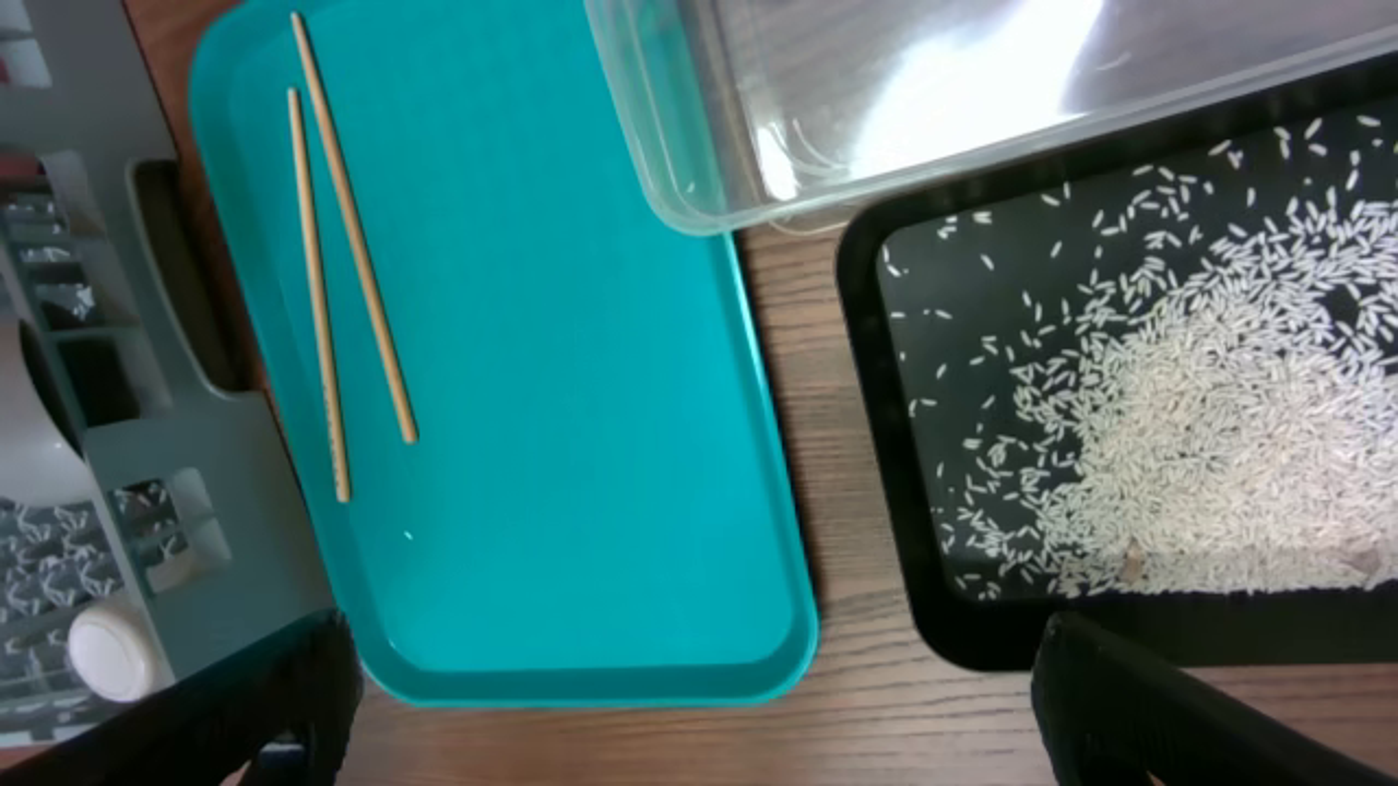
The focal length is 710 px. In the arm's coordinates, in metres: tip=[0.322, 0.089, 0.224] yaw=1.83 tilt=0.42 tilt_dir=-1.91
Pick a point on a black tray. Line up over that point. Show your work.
Black tray: at (1327, 625)
Where the gripper would land: (877, 374)
Gap right in the picture: about 0.164 m
Gap up in the picture: about -0.080 m
Picture right, in the arm's axes = (cos(yaw), sin(yaw)) = (cos(1.83), sin(1.83)) = (-0.256, 0.967)
Picture up, in the arm's axes = (-sin(yaw), cos(yaw)) = (-0.967, -0.256)
Move = gap right * picture right + gap up * picture up = 0.164 * (-0.256, 0.967) + (-0.080) * (-0.967, -0.256) = (0.035, 0.179) m
Target = tip + move = (0.322, 0.089) + (0.035, 0.179) = (0.357, 0.268) m
Length of the move = sqrt(0.035^2 + 0.179^2) = 0.182 m
Lined up already (within 0.02 m)? 0.182 >= 0.02, so no
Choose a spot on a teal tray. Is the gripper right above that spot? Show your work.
Teal tray: at (560, 546)
Where the gripper would land: (877, 374)
Gap right in the picture: about -0.164 m
Gap up in the picture: about -0.106 m
Picture right, in the arm's axes = (cos(yaw), sin(yaw)) = (cos(1.83), sin(1.83)) = (-0.256, 0.967)
Picture up, in the arm's axes = (-sin(yaw), cos(yaw)) = (-0.967, -0.256)
Move = gap right * picture right + gap up * picture up = -0.164 * (-0.256, 0.967) + (-0.106) * (-0.967, -0.256) = (0.144, -0.131) m
Target = tip + move = (0.322, 0.089) + (0.144, -0.131) = (0.466, -0.042) m
Length of the move = sqrt(0.144^2 + (-0.131)^2) = 0.195 m
Lined up (within 0.02 m)? 0.195 >= 0.02, so no
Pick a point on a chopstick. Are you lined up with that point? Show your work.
Chopstick: at (405, 424)
Where the gripper would land: (877, 374)
Gap right in the picture: about -0.263 m
Gap up in the picture: about -0.046 m
Picture right, in the arm's axes = (cos(yaw), sin(yaw)) = (cos(1.83), sin(1.83)) = (-0.256, 0.967)
Picture up, in the arm's axes = (-sin(yaw), cos(yaw)) = (-0.967, -0.256)
Move = gap right * picture right + gap up * picture up = -0.263 * (-0.256, 0.967) + (-0.046) * (-0.967, -0.256) = (0.112, -0.243) m
Target = tip + move = (0.322, 0.089) + (0.112, -0.243) = (0.434, -0.154) m
Length of the move = sqrt(0.112^2 + (-0.243)^2) = 0.268 m
Lined up (within 0.02 m)? 0.268 >= 0.02, so no
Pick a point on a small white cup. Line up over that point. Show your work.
Small white cup: at (46, 477)
Where the gripper would land: (877, 374)
Gap right in the picture: about -0.404 m
Gap up in the picture: about -0.063 m
Picture right, in the arm's axes = (cos(yaw), sin(yaw)) = (cos(1.83), sin(1.83)) = (-0.256, 0.967)
Picture up, in the arm's axes = (-sin(yaw), cos(yaw)) = (-0.967, -0.256)
Move = gap right * picture right + gap up * picture up = -0.404 * (-0.256, 0.967) + (-0.063) * (-0.967, -0.256) = (0.164, -0.375) m
Target = tip + move = (0.322, 0.089) + (0.164, -0.375) = (0.486, -0.286) m
Length of the move = sqrt(0.164^2 + (-0.375)^2) = 0.409 m
Lined up already (within 0.02 m)? 0.409 >= 0.02, so no
